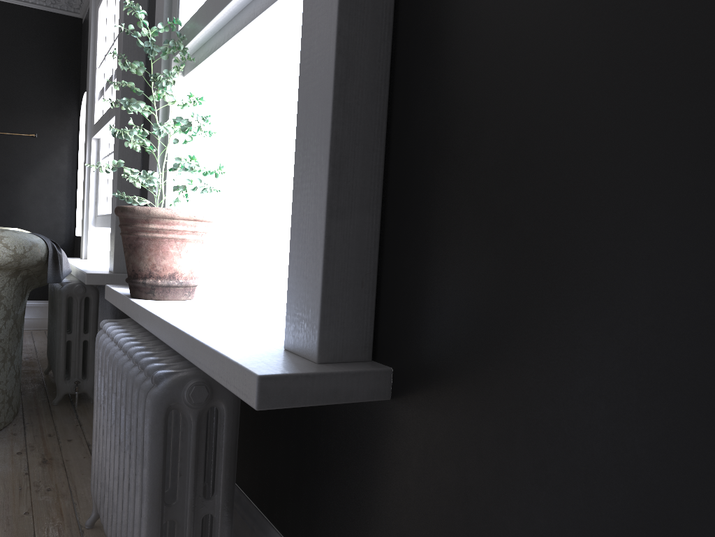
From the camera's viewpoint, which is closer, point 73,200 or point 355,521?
point 355,521

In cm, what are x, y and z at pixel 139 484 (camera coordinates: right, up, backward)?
(-57, -53, -163)

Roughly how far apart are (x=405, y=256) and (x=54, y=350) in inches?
145

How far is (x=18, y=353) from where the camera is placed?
3.69 meters

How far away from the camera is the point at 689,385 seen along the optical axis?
28.9 inches

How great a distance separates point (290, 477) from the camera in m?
1.72

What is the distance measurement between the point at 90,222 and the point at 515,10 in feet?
15.6

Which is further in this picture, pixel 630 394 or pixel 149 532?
pixel 149 532

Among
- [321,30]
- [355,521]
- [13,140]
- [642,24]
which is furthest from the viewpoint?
[13,140]

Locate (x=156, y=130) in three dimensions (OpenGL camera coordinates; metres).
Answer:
(-0.72, 0.54, -2.22)

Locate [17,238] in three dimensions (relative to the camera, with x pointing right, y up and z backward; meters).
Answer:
(-1.77, 0.22, -3.22)

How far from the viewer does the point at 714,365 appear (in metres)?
0.71

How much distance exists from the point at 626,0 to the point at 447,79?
1.25 ft

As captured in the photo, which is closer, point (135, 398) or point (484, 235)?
point (484, 235)

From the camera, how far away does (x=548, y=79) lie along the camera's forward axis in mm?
937

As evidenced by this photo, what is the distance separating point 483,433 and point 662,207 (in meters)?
0.47

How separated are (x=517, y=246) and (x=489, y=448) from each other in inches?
13.3

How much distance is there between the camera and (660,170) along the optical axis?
30.4 inches

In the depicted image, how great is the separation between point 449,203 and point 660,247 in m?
0.44

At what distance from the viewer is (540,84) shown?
95 cm

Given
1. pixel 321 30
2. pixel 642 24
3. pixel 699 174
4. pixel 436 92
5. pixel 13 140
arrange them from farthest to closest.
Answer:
pixel 13 140 → pixel 321 30 → pixel 436 92 → pixel 642 24 → pixel 699 174

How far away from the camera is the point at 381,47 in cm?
130

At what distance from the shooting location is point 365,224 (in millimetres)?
1314
